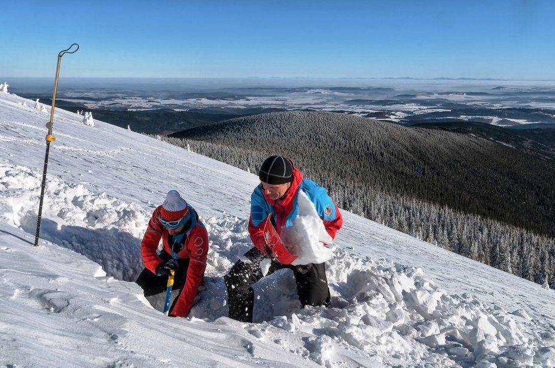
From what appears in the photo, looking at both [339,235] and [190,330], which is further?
[339,235]

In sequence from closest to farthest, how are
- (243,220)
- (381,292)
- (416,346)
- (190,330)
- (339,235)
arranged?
(190,330) → (416,346) → (381,292) → (243,220) → (339,235)

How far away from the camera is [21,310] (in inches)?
112

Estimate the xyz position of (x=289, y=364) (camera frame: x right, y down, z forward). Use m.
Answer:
(0.11, 1.64, 3.44)

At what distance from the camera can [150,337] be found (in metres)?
2.99

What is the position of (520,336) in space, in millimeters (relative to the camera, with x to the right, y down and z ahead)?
(3227, 2030, 5038)

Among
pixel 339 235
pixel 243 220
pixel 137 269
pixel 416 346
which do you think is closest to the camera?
pixel 416 346

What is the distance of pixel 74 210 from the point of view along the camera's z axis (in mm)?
6498

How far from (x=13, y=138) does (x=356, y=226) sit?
13.2 metres

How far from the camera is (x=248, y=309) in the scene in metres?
4.90

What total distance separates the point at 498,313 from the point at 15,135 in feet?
47.8

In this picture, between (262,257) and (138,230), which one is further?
(138,230)

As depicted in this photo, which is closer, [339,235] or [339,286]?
[339,286]

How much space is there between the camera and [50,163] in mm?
9970

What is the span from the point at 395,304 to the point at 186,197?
8.42m

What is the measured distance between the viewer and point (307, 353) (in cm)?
379

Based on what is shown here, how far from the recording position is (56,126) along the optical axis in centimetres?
2055

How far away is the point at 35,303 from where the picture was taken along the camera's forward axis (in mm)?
3075

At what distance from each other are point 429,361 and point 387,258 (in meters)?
6.23

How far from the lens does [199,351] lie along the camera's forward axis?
313 cm

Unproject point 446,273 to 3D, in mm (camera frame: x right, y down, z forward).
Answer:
(4747, 2511, 10655)

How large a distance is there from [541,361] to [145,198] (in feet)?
26.9

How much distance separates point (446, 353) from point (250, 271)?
2.51m
